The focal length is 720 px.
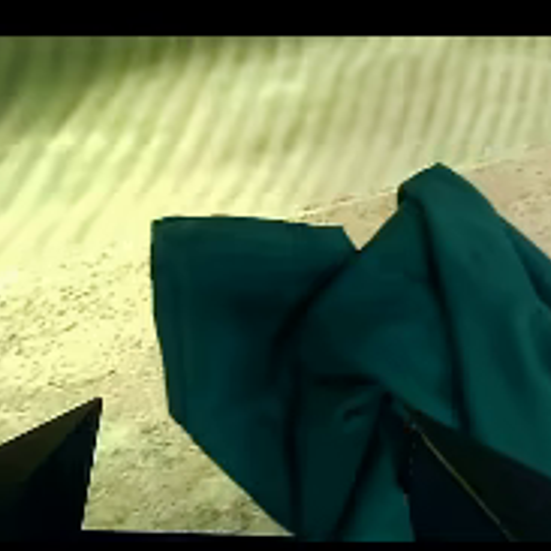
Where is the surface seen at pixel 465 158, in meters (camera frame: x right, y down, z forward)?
(0.099, -0.061, 0.386)

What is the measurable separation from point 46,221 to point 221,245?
7.7 cm

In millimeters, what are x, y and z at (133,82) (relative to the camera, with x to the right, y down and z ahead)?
(-59, -81, 302)

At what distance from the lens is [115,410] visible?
0.331m

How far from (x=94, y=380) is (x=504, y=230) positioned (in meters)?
0.202

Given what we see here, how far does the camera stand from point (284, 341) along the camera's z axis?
33.4 centimetres

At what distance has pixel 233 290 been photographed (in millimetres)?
326

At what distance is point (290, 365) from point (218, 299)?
4.6 centimetres

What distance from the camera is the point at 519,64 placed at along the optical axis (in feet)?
1.276

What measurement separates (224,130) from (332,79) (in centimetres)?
5.9

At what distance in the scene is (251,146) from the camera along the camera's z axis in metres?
0.332

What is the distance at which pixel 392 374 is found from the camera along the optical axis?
32.3cm

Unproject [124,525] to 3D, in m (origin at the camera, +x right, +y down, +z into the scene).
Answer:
(-0.074, 0.123, 0.348)

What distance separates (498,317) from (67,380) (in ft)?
0.637

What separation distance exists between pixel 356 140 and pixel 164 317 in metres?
0.127

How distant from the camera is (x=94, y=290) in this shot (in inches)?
12.37

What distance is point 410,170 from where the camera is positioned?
0.373 m

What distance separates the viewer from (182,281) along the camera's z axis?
320mm
